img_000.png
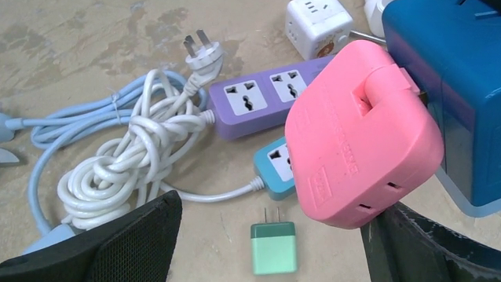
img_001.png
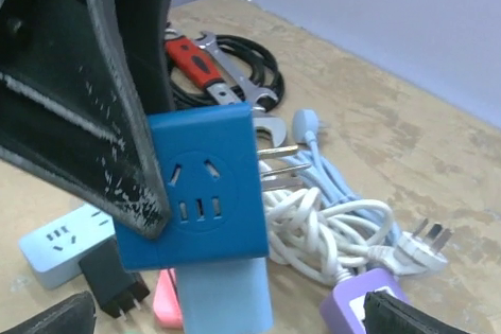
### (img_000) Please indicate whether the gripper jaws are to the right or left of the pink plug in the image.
left

